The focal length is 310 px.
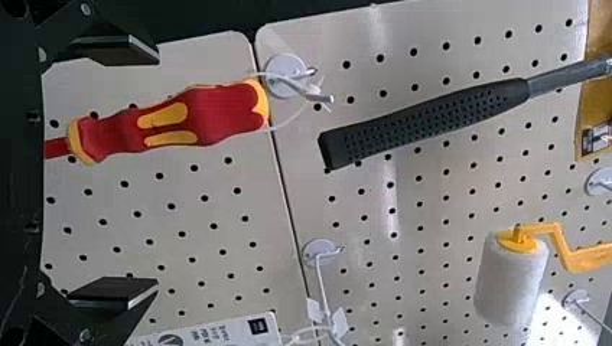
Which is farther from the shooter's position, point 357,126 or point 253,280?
point 253,280

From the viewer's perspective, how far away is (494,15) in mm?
262

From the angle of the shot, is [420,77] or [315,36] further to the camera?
[420,77]

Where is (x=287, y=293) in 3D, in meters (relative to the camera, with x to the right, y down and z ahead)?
(-0.019, 0.128, 0.328)

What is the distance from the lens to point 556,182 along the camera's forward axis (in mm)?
336

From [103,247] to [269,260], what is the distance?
0.149 m

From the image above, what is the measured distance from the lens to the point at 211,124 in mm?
157

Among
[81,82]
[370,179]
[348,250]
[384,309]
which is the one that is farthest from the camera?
[384,309]

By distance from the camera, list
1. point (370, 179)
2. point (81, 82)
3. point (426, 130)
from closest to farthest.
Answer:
point (426, 130)
point (81, 82)
point (370, 179)

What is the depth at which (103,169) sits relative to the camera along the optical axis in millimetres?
251

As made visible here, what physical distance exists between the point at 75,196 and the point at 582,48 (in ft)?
1.529

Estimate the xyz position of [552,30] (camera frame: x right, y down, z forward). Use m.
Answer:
(0.219, -0.126, 0.275)

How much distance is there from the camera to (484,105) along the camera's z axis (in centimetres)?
19.2

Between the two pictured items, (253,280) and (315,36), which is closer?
(315,36)

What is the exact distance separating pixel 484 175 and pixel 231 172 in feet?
0.821

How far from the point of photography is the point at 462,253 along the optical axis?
13.75 inches

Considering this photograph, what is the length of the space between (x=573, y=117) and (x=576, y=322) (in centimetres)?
31.2

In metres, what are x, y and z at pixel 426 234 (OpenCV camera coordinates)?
(0.128, 0.067, 0.332)

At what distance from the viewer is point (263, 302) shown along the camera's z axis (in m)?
0.326

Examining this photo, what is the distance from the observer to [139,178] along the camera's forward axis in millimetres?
259

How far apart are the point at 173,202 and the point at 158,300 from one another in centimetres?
10.9

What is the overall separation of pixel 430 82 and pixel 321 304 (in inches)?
9.93

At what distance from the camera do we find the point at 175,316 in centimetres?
31.4
